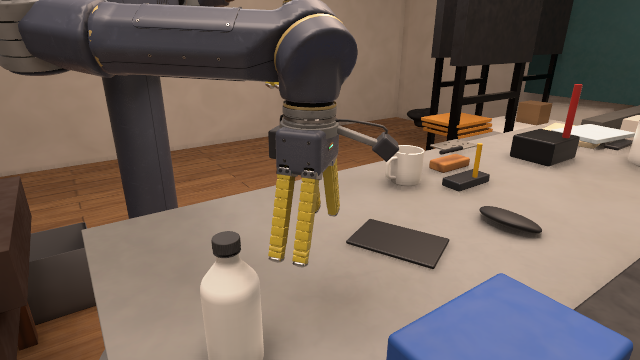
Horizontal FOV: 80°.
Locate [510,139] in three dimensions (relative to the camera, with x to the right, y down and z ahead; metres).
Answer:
(0.780, -0.166, 1.559)

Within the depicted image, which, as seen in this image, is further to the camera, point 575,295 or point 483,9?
point 483,9

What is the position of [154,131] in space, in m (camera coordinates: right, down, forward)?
(-0.475, -0.139, 1.094)

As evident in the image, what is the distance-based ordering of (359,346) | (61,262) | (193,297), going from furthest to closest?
(61,262)
(193,297)
(359,346)

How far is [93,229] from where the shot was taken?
823 millimetres

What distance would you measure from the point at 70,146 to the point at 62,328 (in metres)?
2.434

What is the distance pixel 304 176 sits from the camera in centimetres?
42.9

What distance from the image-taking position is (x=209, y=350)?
0.463 m

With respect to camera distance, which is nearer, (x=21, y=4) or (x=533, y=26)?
(x=21, y=4)

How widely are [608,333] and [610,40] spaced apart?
3.916 metres

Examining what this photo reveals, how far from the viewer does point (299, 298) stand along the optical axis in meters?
0.612

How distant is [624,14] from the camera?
3217 millimetres

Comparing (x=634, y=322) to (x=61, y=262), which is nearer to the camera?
(x=634, y=322)

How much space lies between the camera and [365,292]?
2.060 feet

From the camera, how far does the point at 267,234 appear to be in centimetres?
80.8

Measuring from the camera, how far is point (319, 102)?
416 millimetres

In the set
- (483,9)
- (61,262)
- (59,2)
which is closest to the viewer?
(59,2)

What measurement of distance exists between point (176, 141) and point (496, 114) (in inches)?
142.06

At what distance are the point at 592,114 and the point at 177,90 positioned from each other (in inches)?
159.97

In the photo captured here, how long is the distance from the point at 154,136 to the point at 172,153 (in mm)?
3028

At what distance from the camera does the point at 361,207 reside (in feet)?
3.073

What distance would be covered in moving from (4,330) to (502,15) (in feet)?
8.243

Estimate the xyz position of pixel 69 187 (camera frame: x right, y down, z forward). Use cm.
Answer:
(-200.6, 6.0, 305.2)
